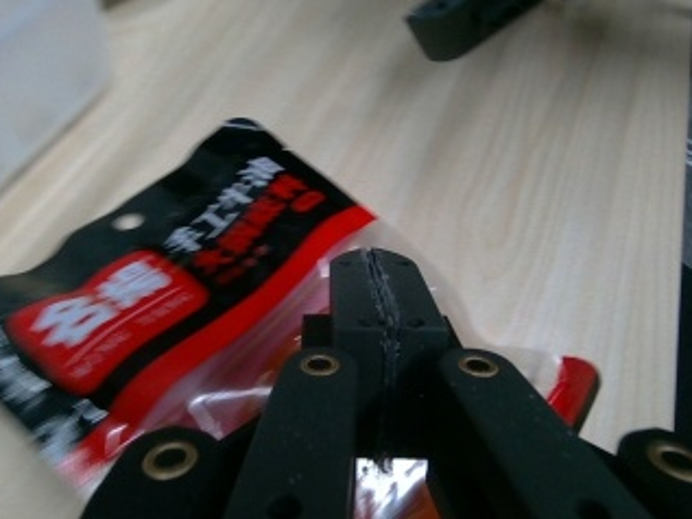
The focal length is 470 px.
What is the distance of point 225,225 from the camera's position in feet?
0.478

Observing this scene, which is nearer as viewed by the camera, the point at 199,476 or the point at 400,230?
the point at 199,476

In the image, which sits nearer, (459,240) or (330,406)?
(330,406)

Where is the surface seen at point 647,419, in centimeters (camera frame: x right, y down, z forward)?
(9.4, 5.0, 15.1)

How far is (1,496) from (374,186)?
143mm

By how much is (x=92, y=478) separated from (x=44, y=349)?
3.3cm

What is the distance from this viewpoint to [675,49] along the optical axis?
24.9 centimetres

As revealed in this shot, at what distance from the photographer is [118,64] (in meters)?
0.184

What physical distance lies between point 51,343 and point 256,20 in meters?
0.163

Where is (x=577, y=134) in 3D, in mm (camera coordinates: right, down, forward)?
(100, -54, 208)

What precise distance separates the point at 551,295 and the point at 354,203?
2.98 inches

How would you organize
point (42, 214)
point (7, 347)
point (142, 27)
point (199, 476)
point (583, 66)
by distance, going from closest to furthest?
point (199, 476) → point (7, 347) → point (42, 214) → point (142, 27) → point (583, 66)

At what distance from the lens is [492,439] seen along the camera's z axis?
0.189 feet

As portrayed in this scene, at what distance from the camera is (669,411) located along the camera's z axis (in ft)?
0.505

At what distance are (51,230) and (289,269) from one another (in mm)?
80

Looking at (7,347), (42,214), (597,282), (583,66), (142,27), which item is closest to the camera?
(7,347)

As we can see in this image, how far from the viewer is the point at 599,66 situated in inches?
9.15

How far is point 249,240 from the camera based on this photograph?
0.142 metres

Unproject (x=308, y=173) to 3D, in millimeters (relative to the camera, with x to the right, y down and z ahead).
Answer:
(-13, -30, 162)

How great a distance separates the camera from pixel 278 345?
118 mm

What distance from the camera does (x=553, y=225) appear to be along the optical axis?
18.1 cm

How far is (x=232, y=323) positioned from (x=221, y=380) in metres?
0.018

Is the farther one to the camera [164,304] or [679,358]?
[679,358]
